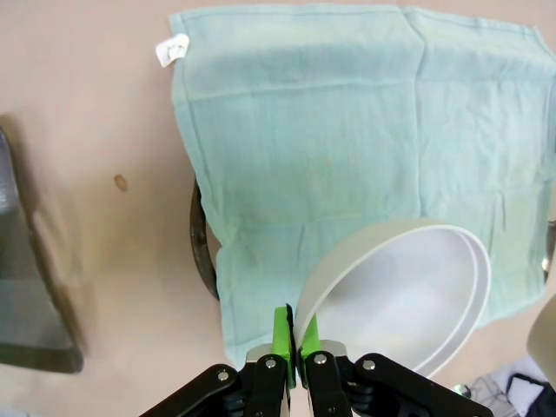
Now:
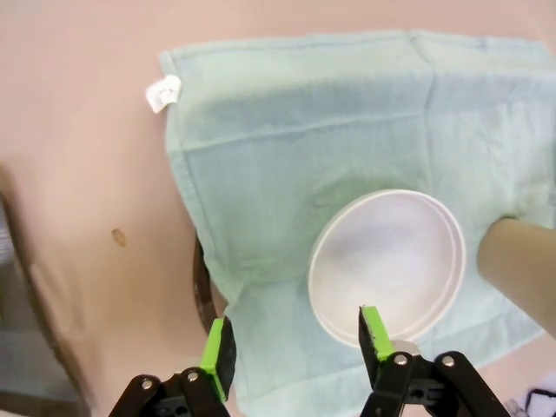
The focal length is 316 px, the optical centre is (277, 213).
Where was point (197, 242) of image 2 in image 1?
[196, 187]
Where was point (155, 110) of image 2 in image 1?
[163, 65]
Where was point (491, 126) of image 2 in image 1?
[479, 100]
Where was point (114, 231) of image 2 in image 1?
[116, 177]
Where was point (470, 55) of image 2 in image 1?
[463, 33]
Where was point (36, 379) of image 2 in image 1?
[31, 328]
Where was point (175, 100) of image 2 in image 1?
[183, 55]
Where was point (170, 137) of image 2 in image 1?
[177, 88]
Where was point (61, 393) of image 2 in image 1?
[55, 341]
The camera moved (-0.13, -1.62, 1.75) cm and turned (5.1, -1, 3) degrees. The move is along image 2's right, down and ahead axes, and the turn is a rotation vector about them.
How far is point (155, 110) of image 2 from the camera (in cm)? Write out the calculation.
Same point in image 1: (163, 65)
Lens distortion: too large to triangulate
Depth ≈ 20.6 cm
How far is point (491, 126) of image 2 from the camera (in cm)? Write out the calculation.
Same point in image 1: (479, 100)
Lens distortion: too large to triangulate
Depth ≈ 22.6 cm
